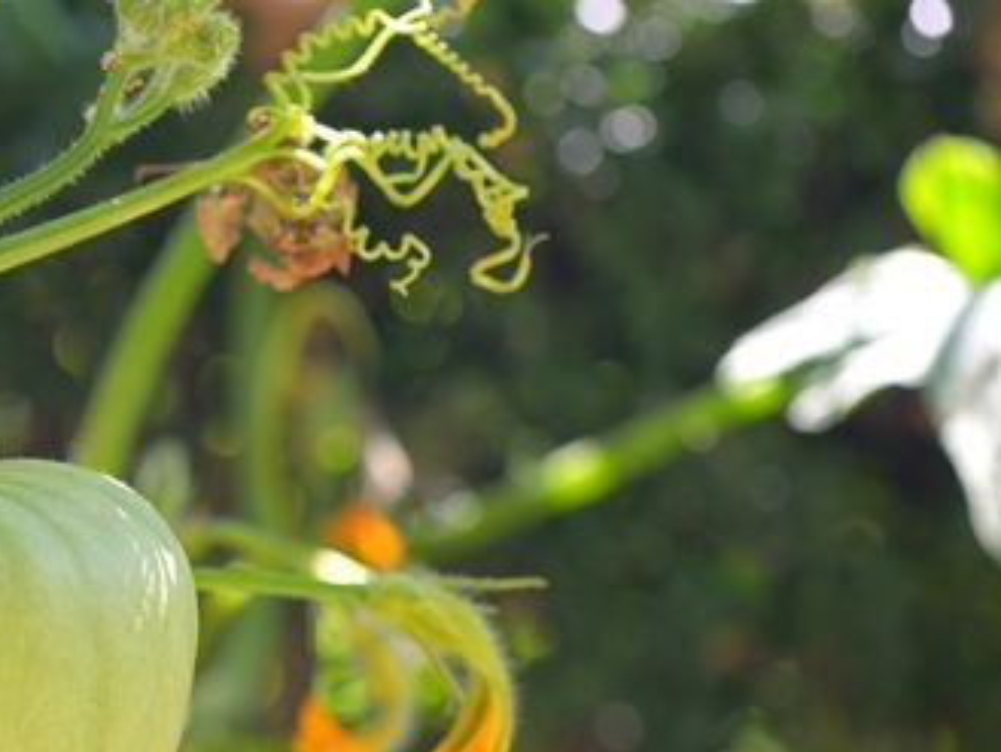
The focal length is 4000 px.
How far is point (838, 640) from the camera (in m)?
1.782
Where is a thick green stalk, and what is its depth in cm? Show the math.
Pixel: (594, 467)
Opposite edges: (412, 549), (789, 379)
Size in the image = sqrt((789 - 412)**2 + (549 - 379)**2) = 414 px
Physical size ~ 15.3 cm
Depth = focal length * physical size / size in the image = 4000 * 15.3 / 414 = 147.8 cm
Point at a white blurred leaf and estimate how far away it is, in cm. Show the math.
Pixel: (856, 336)
Opposite edges: (728, 382), (966, 281)
Size in the image = sqrt((966 - 728)**2 + (382 - 281)**2) = 259 px
Physical size ~ 8.2 cm
Depth = focal length * physical size / size in the image = 4000 * 8.2 / 259 = 126.6 cm
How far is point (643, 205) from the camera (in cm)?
170.6
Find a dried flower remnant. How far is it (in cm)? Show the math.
Pixel: (281, 223)
Opposite edges: (196, 211), (348, 229)
Size in the image = sqrt((348 - 196)**2 + (229 - 211)**2) = 153 px
Physical size ~ 3.6 cm
Depth = focal length * physical size / size in the image = 4000 * 3.6 / 153 = 94.1 cm
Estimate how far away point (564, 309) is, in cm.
173.3
